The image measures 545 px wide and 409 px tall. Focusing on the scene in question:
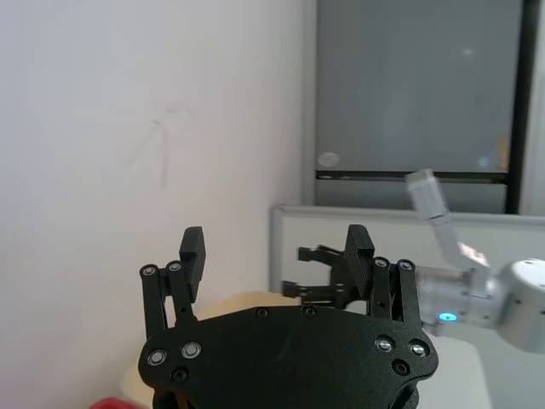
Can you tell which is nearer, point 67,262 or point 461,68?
point 67,262

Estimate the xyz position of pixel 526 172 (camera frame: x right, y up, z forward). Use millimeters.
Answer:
(781, 110, 1023)

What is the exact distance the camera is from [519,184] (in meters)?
1.048

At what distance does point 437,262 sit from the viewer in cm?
83.6

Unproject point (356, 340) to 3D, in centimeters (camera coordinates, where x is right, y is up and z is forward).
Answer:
(2.6, -4.0, 10.2)

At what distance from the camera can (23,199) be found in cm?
37.1

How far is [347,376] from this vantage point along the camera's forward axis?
0.093 metres

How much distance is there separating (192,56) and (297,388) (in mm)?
655

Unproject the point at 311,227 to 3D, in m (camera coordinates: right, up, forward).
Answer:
(0.104, -0.053, 0.920)

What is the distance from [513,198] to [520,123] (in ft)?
0.773

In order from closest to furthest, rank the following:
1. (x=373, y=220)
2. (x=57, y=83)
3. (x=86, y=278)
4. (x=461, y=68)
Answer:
1. (x=57, y=83)
2. (x=86, y=278)
3. (x=373, y=220)
4. (x=461, y=68)

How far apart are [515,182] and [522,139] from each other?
5.34 inches

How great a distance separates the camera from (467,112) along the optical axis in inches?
42.74

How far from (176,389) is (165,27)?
0.608 meters

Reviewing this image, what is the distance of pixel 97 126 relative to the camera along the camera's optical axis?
453 millimetres

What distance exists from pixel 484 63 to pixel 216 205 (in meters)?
0.968

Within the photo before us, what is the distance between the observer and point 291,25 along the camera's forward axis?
41.98 inches

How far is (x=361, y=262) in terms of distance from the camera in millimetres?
157

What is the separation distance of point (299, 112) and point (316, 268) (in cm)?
55.0

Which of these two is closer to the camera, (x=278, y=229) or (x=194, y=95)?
(x=194, y=95)

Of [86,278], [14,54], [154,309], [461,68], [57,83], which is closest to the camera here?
[154,309]

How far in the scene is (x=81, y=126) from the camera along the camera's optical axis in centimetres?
43.1

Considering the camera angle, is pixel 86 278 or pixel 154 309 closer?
pixel 154 309
